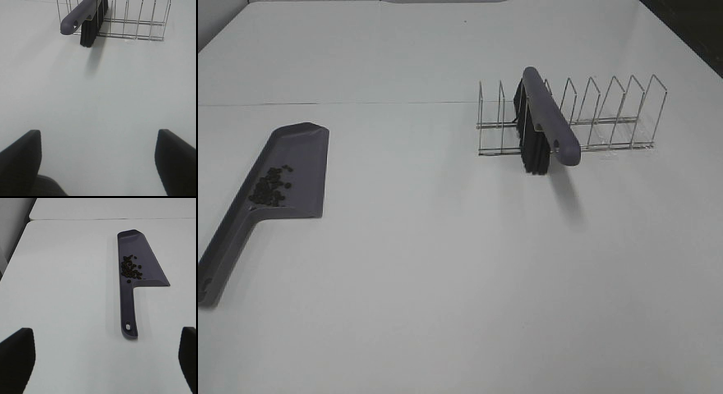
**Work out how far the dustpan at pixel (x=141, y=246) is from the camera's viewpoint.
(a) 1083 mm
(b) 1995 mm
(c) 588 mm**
c

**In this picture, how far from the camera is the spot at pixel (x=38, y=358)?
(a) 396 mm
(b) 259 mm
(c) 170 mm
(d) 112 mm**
a

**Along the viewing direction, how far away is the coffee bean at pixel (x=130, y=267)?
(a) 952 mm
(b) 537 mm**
b

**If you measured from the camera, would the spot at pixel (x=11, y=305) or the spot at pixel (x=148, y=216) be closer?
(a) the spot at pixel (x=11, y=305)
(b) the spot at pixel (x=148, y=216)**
a

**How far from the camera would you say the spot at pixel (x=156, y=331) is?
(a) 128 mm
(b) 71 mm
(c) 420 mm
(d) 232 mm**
c

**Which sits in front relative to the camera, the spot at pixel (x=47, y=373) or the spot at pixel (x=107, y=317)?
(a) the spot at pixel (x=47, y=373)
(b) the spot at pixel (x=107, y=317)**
a

